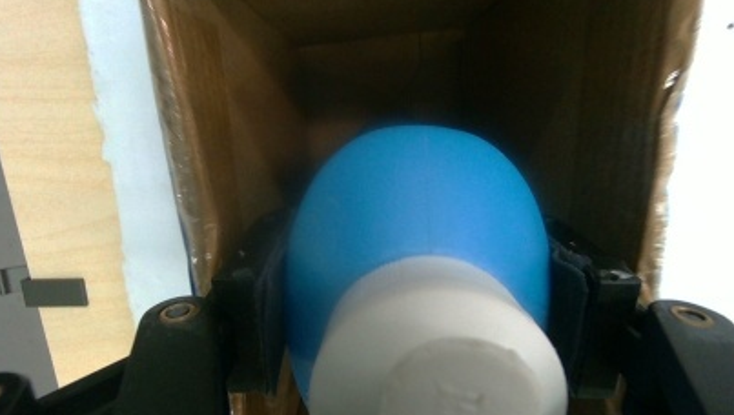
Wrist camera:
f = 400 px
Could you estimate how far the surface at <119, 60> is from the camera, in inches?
9.3 inches from the camera.
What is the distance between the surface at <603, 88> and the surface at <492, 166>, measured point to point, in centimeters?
approx 3.6 centimeters
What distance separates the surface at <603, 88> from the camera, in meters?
0.092 meters or so.
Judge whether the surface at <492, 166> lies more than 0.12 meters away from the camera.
no
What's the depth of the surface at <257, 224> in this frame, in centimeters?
Depth: 9.1 centimeters.
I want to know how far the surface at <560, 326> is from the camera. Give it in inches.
Maybe 3.2 inches.
